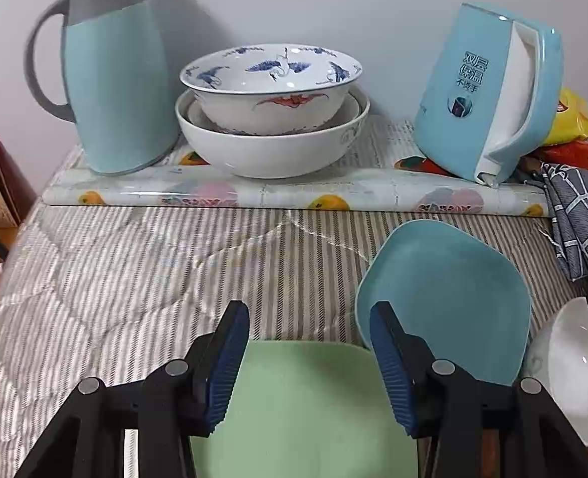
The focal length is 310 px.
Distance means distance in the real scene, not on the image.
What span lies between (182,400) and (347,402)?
0.14 metres

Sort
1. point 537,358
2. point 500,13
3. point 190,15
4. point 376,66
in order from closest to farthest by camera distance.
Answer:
1. point 537,358
2. point 500,13
3. point 190,15
4. point 376,66

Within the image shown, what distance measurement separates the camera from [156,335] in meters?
0.21

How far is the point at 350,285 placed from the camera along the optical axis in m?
0.24

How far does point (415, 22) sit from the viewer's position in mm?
306

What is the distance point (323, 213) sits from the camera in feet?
0.94

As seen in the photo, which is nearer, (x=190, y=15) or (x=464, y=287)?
(x=464, y=287)

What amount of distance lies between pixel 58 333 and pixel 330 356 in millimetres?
232

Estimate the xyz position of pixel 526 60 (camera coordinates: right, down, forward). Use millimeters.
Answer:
(210, -163, 185)

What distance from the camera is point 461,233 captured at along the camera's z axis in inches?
9.55

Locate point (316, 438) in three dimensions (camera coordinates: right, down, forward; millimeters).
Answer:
(13, 126, 165)

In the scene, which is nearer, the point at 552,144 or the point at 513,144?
the point at 513,144

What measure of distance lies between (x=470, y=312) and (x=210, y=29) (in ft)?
1.40

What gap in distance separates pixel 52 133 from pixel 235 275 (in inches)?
18.57

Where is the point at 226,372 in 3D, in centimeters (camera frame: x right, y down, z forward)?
(-2.1, 4.1, 8.7)

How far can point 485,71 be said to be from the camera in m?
0.23

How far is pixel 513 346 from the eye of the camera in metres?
0.19

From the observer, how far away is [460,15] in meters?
0.23

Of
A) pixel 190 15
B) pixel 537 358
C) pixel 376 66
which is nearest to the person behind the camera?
pixel 537 358

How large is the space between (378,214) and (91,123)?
0.32m

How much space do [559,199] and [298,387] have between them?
1.099ft

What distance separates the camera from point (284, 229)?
0.28m

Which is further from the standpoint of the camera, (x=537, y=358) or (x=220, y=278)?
(x=220, y=278)
